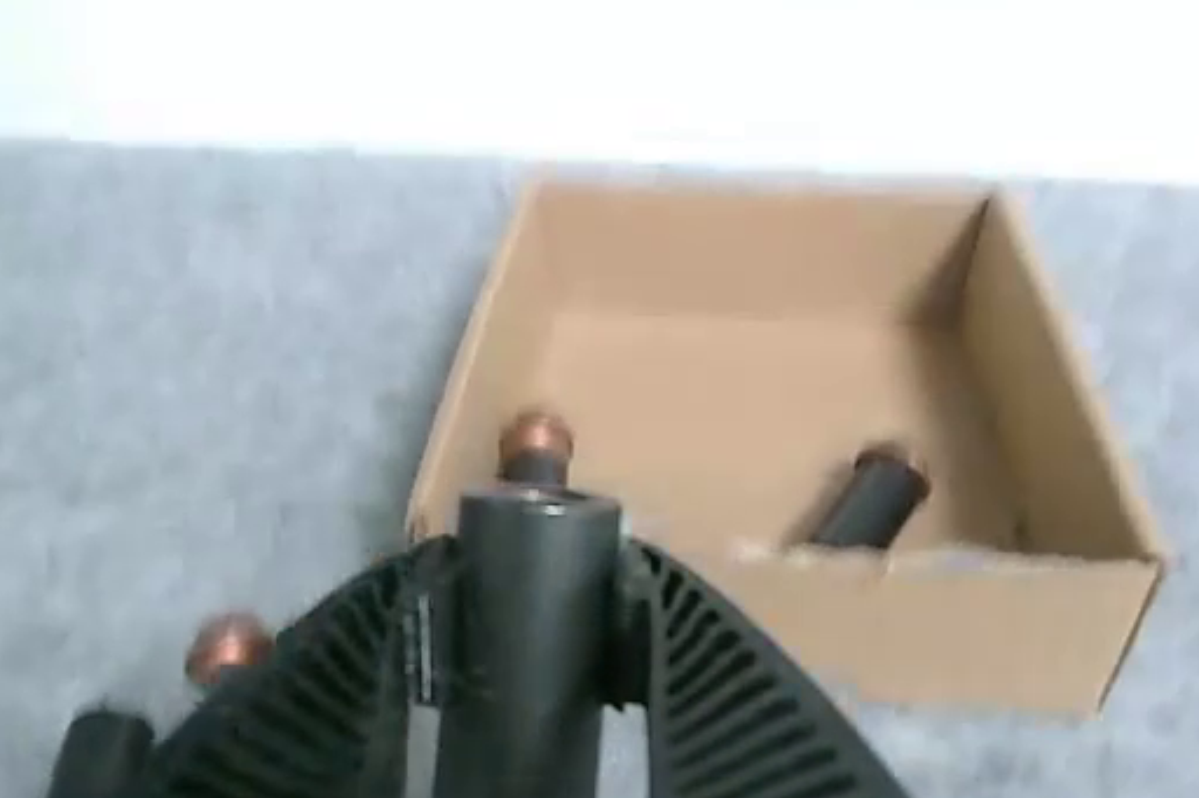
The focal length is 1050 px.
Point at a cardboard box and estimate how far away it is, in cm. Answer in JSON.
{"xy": [722, 340], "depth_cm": 35.8}
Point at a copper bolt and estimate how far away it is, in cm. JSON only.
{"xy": [233, 640], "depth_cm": 24.8}
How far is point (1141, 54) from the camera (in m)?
0.417
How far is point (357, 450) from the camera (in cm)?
32.1
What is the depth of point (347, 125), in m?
0.487
